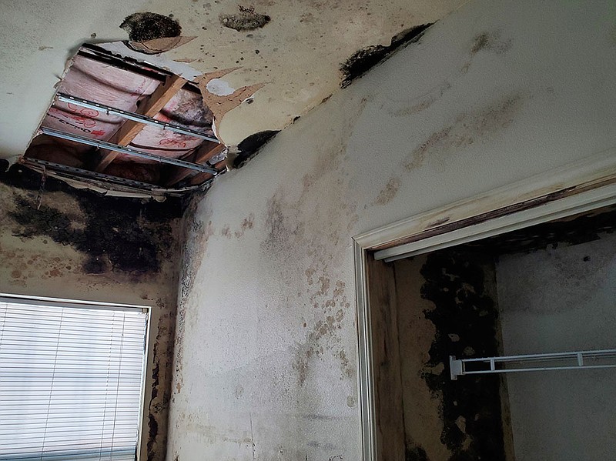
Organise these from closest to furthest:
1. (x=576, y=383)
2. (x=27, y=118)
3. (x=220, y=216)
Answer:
(x=576, y=383), (x=27, y=118), (x=220, y=216)

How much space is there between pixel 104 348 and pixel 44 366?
336 mm

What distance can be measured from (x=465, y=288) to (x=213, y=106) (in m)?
1.42

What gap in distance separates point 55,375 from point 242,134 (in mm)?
1744

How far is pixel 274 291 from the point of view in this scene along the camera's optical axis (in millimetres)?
2312

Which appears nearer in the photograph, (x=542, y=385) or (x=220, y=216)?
(x=542, y=385)

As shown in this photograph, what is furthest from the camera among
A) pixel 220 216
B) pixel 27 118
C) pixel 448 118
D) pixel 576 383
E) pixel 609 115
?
pixel 220 216

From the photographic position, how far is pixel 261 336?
2338 mm

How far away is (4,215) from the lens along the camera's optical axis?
2.86 m

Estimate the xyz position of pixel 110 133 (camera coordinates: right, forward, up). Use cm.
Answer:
(-115, 290, 56)

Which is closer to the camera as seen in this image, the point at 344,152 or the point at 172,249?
the point at 344,152

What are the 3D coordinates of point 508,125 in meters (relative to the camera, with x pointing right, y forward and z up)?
(0.58, 1.43, 0.30)

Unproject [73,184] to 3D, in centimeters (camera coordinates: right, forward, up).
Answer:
(-147, 314, 29)

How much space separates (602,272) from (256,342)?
1.53 m

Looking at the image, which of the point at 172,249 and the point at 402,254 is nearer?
the point at 402,254

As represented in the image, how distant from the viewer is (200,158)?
10.2 feet

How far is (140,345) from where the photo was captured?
318 cm

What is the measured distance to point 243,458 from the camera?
228cm

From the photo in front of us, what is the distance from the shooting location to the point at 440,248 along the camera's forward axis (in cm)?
174

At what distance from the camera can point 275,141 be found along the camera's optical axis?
8.44 ft

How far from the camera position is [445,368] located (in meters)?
2.04

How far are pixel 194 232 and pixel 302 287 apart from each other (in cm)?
139

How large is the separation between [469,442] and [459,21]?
159 centimetres
